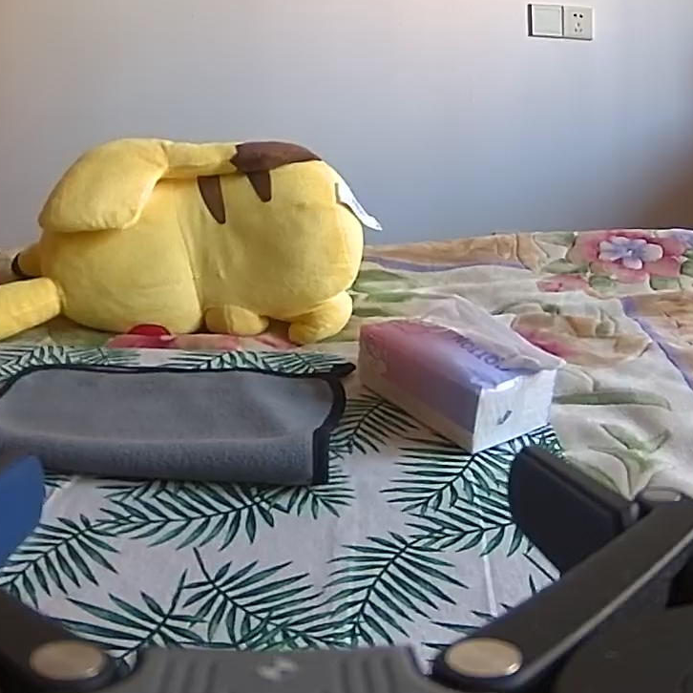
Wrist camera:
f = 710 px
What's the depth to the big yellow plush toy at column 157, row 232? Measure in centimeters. around 78 cm
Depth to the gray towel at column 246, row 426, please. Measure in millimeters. around 526 mm
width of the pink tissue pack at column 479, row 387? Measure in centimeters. around 10 cm
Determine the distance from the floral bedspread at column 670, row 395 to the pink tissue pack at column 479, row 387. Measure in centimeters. around 26 cm
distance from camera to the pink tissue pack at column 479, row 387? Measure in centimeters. around 49 cm
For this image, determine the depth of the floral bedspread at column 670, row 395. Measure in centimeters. around 60 cm
